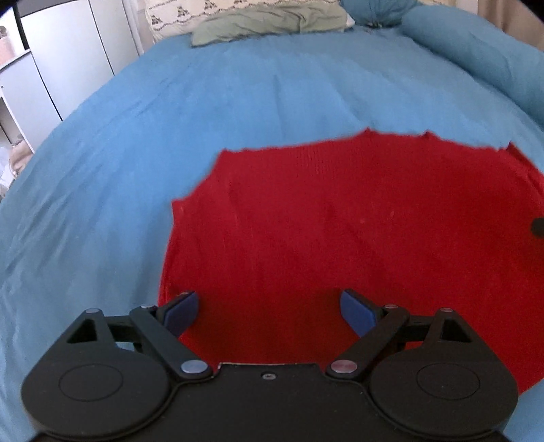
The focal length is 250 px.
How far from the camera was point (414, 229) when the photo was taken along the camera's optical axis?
0.167 m

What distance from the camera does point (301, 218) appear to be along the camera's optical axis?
0.185m

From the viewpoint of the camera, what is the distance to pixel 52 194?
0.833ft

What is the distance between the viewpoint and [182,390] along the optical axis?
0.164ft

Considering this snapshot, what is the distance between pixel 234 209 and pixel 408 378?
16.8 cm

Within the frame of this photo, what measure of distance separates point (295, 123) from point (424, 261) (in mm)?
201

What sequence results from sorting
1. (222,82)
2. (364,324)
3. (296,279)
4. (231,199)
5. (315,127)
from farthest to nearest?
1. (222,82)
2. (315,127)
3. (231,199)
4. (296,279)
5. (364,324)

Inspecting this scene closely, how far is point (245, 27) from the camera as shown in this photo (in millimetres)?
693

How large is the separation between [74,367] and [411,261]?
0.610 ft

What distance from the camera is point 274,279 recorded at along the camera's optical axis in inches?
6.23

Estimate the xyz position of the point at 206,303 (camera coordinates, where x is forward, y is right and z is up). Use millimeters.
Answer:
(154, -40, -46)

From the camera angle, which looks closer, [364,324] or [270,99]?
[364,324]

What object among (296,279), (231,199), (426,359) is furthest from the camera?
(231,199)

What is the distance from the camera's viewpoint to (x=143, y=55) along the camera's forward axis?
0.746 m

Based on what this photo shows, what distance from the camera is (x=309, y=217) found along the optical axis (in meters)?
0.185

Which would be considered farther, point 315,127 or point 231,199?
point 315,127

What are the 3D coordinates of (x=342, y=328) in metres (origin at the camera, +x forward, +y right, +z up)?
(0.137, 0.044, -0.058)

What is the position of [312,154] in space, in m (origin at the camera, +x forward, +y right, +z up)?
(0.230, 0.041, 0.072)

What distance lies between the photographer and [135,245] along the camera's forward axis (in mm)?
187

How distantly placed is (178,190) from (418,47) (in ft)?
2.800

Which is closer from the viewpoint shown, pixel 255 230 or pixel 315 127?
pixel 255 230

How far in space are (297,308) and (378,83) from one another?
38.7 cm

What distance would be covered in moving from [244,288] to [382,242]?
0.099m
